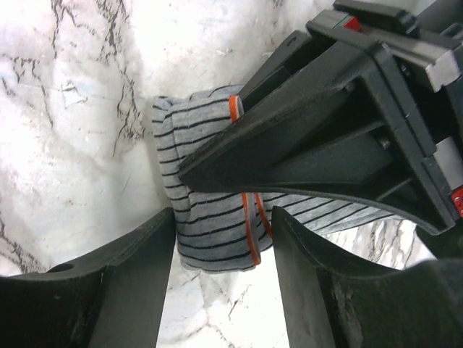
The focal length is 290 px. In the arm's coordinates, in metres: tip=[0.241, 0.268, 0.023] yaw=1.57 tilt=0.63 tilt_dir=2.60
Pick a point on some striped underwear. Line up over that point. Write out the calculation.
Striped underwear: at (224, 228)
Spot straight below the gripper: (221, 213)
Error right in the image ≈ -0.005 m
Error up in the image ≈ 0.003 m
Image right, in the arm's axes = (cos(yaw), sin(yaw)) = (cos(1.57), sin(1.57)) = (0.001, 1.000)
Image up, in the arm's axes = (-sin(yaw), cos(yaw)) = (-1.000, 0.001)
Move = error right * image right + error up * image up = -0.005 * (0.001, 1.000) + 0.003 * (-1.000, 0.001) = (-0.003, -0.005) m
New position = tip + move = (0.241, 0.268) + (-0.003, -0.005) = (0.238, 0.263) m
Length of the move = sqrt((-0.003)^2 + (-0.005)^2) = 0.006 m
Already lined up (within 0.02 m)? 0.006 < 0.02, so yes
